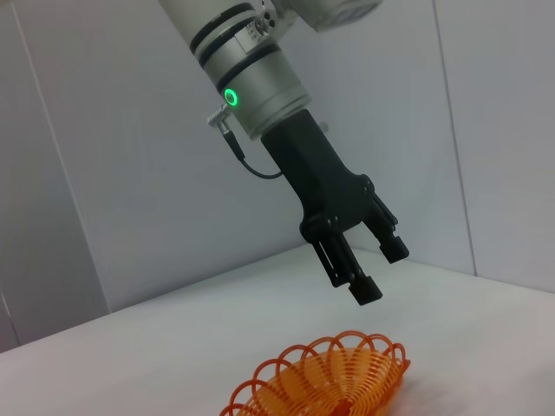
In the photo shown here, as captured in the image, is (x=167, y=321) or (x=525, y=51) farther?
(x=167, y=321)

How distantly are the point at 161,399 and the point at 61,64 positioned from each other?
53.9cm

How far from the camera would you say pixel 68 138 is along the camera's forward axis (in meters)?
0.81

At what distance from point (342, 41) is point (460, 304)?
0.41 meters

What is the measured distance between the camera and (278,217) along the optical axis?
3.231 ft

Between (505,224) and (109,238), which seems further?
(109,238)

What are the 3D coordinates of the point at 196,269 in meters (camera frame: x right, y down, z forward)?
(-0.151, 0.107, 0.918)

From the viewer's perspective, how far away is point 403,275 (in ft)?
2.38

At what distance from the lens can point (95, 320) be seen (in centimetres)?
82.8

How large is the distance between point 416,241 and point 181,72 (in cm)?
47.5

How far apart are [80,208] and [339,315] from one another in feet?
1.47

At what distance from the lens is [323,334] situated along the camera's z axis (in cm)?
59.4

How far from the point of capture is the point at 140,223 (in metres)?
0.87

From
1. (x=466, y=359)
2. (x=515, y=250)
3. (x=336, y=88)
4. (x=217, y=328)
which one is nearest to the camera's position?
(x=466, y=359)

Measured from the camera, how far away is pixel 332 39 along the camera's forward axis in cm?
78.7

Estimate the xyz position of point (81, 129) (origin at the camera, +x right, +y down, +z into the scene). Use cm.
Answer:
(-31.2, -12.4, 82.1)

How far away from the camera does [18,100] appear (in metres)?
0.81

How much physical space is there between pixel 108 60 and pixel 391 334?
60.1 cm

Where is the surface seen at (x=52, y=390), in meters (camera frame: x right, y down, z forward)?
(-0.264, 0.208, 0.607)

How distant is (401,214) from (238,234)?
0.32 meters

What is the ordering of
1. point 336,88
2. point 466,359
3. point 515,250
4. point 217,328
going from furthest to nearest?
1. point 336,88
2. point 217,328
3. point 515,250
4. point 466,359

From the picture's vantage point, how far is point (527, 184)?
0.55 metres

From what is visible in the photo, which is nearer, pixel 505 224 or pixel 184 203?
pixel 505 224
